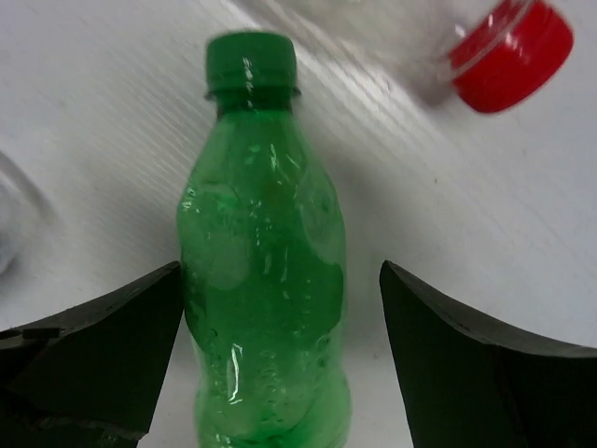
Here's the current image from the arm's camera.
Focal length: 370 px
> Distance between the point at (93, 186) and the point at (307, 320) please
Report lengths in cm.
I get 10.6 cm.
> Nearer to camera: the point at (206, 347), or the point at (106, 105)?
The point at (206, 347) is closest.
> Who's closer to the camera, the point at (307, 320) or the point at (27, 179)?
The point at (307, 320) sits closer.
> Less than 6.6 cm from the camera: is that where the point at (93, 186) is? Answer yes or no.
No
